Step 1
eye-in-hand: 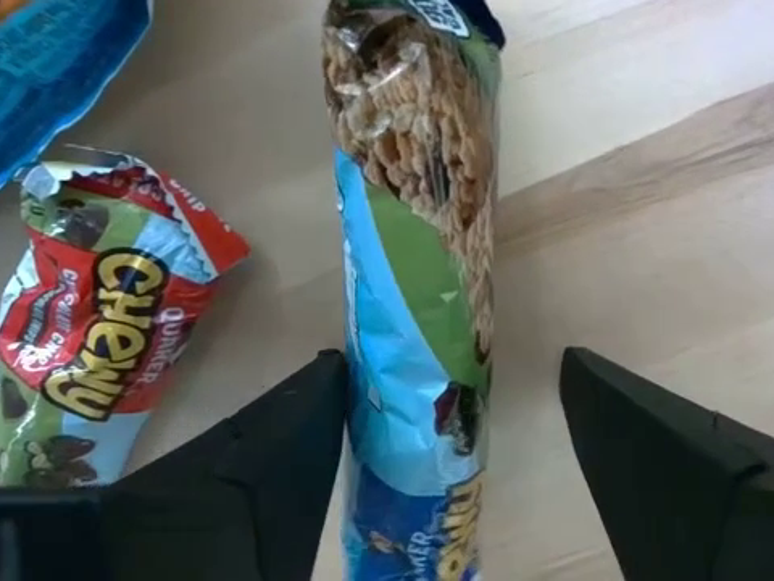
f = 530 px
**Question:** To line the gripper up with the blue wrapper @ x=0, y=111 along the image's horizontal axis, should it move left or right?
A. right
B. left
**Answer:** B

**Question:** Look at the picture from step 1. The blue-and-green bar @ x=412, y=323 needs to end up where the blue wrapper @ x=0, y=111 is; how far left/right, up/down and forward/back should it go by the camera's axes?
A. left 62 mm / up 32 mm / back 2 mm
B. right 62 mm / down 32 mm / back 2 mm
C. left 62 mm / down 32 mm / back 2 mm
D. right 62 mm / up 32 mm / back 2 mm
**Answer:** A

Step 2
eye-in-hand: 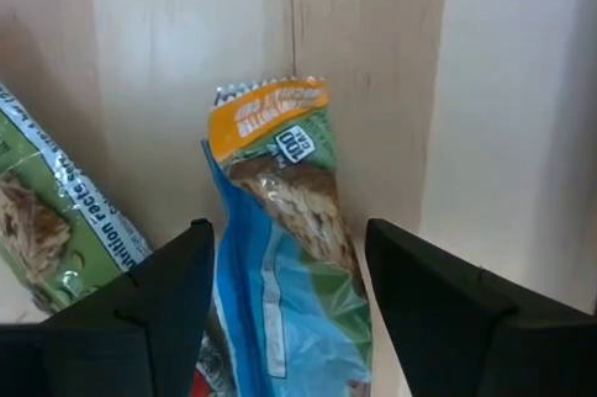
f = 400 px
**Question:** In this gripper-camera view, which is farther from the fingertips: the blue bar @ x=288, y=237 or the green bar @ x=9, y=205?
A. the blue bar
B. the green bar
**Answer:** B

